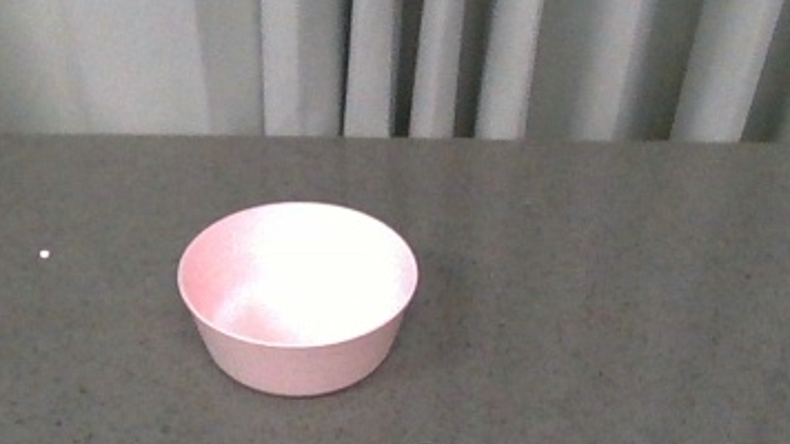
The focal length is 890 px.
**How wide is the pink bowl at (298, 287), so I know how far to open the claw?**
approximately 11.5 centimetres

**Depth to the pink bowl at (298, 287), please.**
approximately 50.5 centimetres

